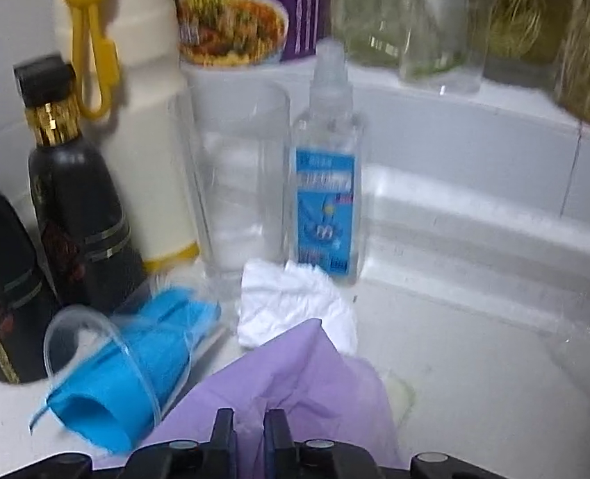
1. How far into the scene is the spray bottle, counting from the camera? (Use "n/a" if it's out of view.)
Around 10.5 inches
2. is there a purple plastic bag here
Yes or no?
Yes
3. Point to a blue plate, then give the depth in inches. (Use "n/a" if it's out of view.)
n/a
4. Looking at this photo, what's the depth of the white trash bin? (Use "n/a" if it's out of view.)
n/a
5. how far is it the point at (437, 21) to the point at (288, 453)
Around 10.6 inches
